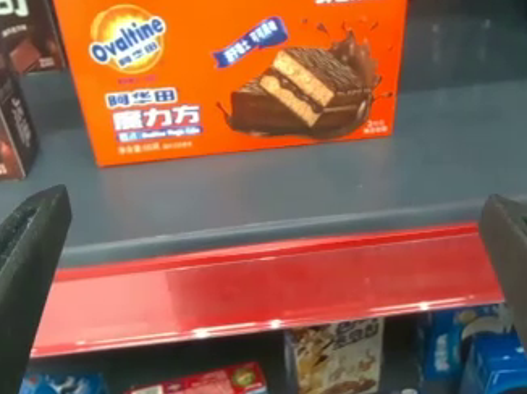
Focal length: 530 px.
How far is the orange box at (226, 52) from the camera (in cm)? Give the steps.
True span ≈ 17.3 cm
Edges: (71, 69), (403, 34)
Span in the image = sqrt((403 - 71)^2 + (69 - 34)^2) = 334 px
Distance = focal length * true span / span in the image = 530 * 17.3 / 334 = 27.5 cm
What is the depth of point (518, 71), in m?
0.378
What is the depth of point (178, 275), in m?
0.248
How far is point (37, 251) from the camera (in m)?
0.108
